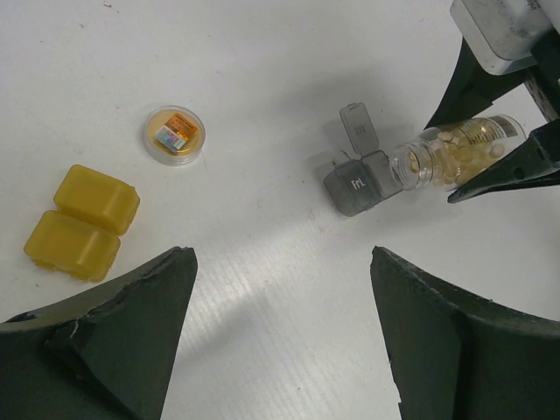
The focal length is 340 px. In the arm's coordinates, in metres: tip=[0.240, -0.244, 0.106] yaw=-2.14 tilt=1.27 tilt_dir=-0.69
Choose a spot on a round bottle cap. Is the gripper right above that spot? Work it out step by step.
Round bottle cap: at (173, 130)
Where the gripper would land: (230, 285)
Offset right in the image ≈ -0.050 m
Offset up in the image ≈ 0.095 m
Image right, in the arm's axes = (cos(yaw), sin(yaw)) = (cos(-2.14), sin(-2.14)) = (-0.539, -0.842)
Image up, in the arm's axes = (-sin(yaw), cos(yaw)) = (0.842, -0.539)
Move = offset right * image right + offset up * image up = -0.050 * (-0.539, -0.842) + 0.095 * (0.842, -0.539) = (0.107, -0.009) m
Goal = tip + move = (0.240, -0.244) + (0.107, -0.009) = (0.347, -0.253) m
Length of the move = sqrt(0.107^2 + (-0.009)^2) = 0.107 m
Lined up (within 0.02 m)? 0.107 >= 0.02, so no
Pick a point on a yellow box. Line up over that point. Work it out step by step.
Yellow box: at (65, 244)
Where the gripper would land: (230, 285)
Offset right in the image ≈ -0.095 m
Offset up in the image ≈ 0.011 m
Image right, in the arm's axes = (cos(yaw), sin(yaw)) = (cos(-2.14), sin(-2.14)) = (-0.539, -0.842)
Image up, in the arm's axes = (-sin(yaw), cos(yaw)) = (0.842, -0.539)
Move = offset right * image right + offset up * image up = -0.095 * (-0.539, -0.842) + 0.011 * (0.842, -0.539) = (0.060, 0.074) m
Goal = tip + move = (0.240, -0.244) + (0.060, 0.074) = (0.300, -0.170) m
Length of the move = sqrt(0.060^2 + 0.074^2) = 0.095 m
Lined up already (within 0.02 m)? 0.095 >= 0.02, so no
